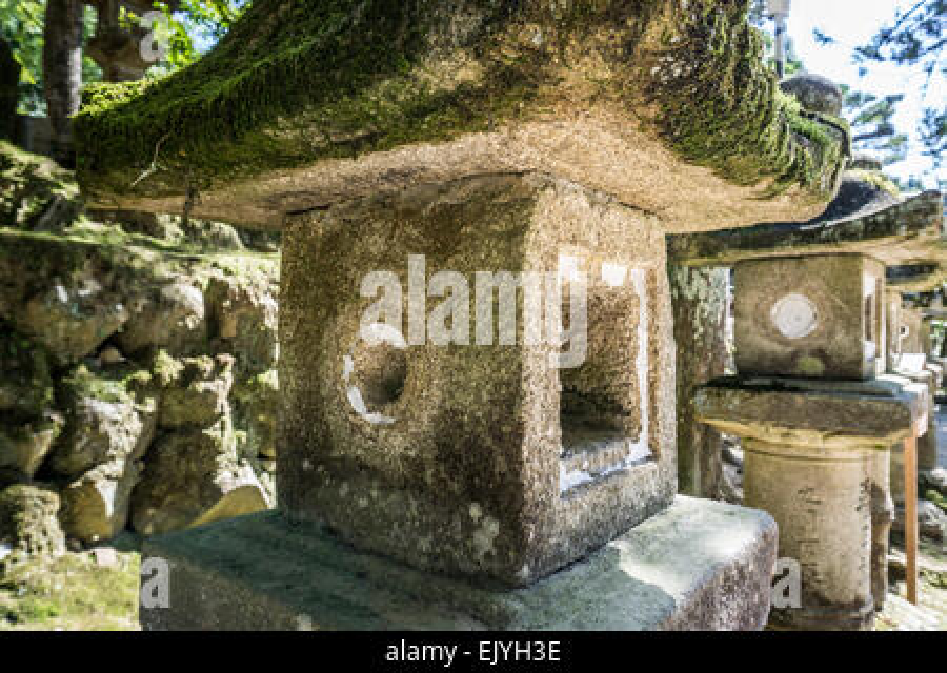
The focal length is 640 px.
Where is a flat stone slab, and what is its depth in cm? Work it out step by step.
Position in the image: (407, 598)
Endpoints: (142, 610), (773, 566)
Size in pixels = √((773 − 142)² + (610 − 566)²) = 633 px
Physical size ≈ 72.1 cm
Distance = focal length × physical size ÷ size in pixels = 640 × 72.1 ÷ 633 = 72.9 cm
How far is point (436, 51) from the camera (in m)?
0.491
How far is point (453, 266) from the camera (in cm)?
73.9
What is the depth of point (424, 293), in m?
0.764
